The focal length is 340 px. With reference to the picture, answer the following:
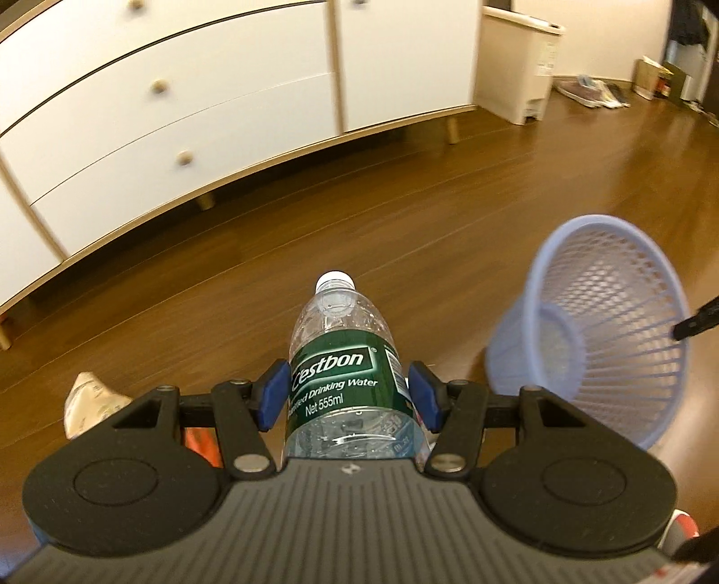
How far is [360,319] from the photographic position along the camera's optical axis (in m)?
0.15

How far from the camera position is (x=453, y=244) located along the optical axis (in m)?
0.60

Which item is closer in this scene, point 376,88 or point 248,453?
point 248,453

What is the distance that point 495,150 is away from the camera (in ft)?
2.68

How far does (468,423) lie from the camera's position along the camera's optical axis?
0.07 metres

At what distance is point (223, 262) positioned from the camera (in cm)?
61.4

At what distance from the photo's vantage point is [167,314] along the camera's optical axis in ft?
1.79

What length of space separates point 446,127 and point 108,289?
92.9 centimetres

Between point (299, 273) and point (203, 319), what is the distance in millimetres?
188

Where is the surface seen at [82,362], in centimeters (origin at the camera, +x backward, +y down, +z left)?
(-48.9, 14.9, 53.8)

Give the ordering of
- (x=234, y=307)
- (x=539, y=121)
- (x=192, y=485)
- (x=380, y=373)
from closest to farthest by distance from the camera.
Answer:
(x=192, y=485), (x=380, y=373), (x=234, y=307), (x=539, y=121)

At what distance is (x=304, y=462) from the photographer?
2.41 inches

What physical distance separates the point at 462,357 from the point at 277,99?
522mm

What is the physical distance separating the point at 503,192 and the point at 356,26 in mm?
479

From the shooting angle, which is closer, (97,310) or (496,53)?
(97,310)

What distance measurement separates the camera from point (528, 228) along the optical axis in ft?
2.05

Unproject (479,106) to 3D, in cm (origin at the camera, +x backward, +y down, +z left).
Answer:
(-100.5, -64.1, -44.5)

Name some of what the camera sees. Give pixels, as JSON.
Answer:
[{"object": "tipped basket", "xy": [630, 323]}, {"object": "water bottle", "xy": [344, 358]}]
